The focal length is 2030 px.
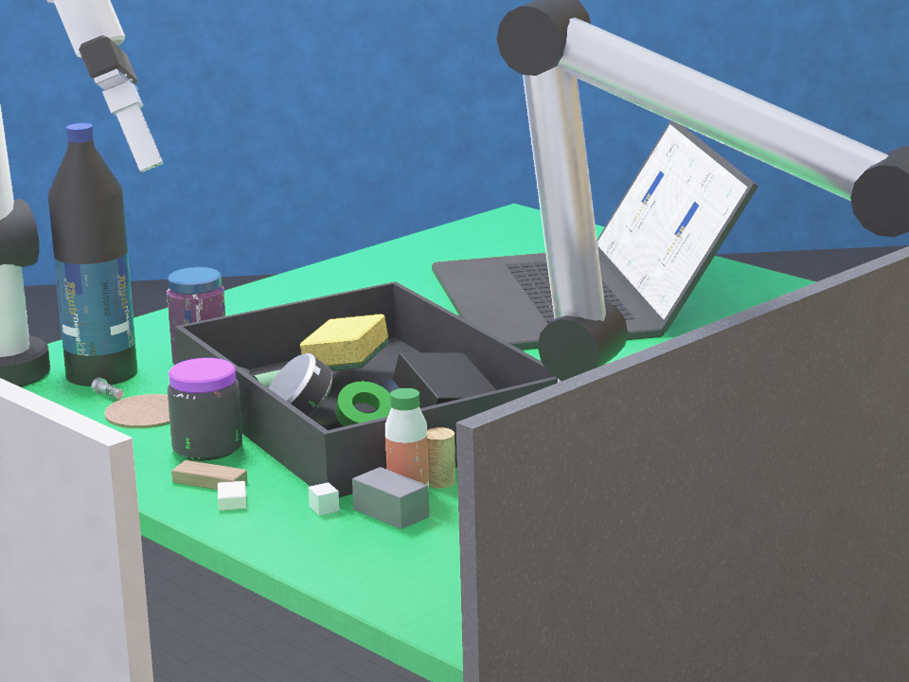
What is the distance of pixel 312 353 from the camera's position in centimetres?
236.8

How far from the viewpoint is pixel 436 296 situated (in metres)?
2.743

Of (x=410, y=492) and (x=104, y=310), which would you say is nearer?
(x=410, y=492)

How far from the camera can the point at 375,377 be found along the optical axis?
2453 millimetres

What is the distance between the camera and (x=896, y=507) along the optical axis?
217.2cm

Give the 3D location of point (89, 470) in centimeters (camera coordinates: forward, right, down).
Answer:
(144.5, -25.9, 9.2)

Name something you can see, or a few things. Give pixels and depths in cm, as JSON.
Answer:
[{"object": "bottle", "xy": [407, 437], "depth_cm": 209.3}, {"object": "laptop", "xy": [632, 246], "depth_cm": 276.1}]

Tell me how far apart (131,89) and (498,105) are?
12.061 feet

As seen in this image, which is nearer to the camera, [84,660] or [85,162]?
[84,660]

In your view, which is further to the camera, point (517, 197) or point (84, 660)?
point (517, 197)

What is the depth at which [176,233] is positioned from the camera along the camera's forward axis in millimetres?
5634

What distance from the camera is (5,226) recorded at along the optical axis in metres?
2.411

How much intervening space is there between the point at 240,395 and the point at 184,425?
91 millimetres

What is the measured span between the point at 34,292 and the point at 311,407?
11.416 feet

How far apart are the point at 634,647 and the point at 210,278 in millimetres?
815

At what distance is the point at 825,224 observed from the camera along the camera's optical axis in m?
5.754

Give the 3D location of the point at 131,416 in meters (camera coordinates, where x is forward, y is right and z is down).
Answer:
(2.353, -0.374, 0.087)

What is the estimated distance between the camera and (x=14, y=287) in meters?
2.445
